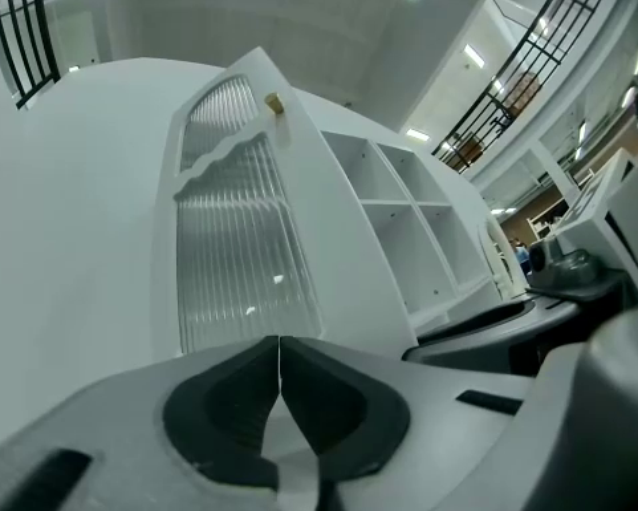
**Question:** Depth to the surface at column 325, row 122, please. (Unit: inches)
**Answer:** 46.7 in.

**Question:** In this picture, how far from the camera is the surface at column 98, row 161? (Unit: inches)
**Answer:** 17.2 in.

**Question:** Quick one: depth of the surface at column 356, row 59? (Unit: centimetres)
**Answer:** 328.7 cm.

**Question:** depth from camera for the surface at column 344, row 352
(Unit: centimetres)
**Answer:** 8.8 cm.

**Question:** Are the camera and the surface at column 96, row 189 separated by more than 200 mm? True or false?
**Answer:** True.

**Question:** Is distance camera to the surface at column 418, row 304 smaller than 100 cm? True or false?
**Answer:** True.

